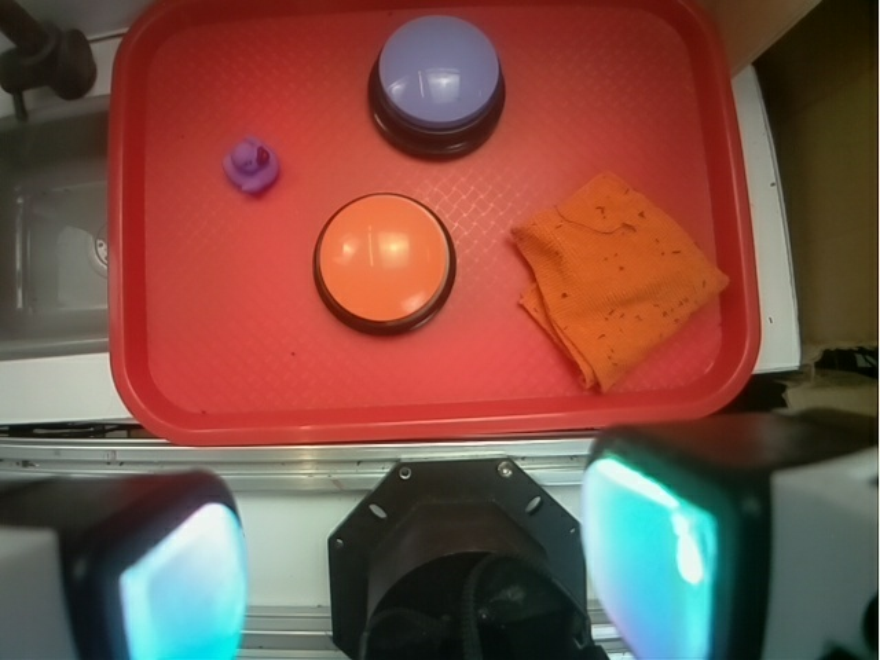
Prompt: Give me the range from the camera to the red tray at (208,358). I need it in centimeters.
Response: 28.4 cm.

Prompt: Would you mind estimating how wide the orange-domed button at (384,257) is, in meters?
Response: 0.081 m.

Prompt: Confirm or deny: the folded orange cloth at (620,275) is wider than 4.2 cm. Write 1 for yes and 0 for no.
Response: 1

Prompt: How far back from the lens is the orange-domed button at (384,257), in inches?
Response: 10.2 in.

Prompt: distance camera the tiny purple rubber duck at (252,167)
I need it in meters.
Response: 0.271 m.

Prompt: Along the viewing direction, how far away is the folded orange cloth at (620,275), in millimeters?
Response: 266 mm.

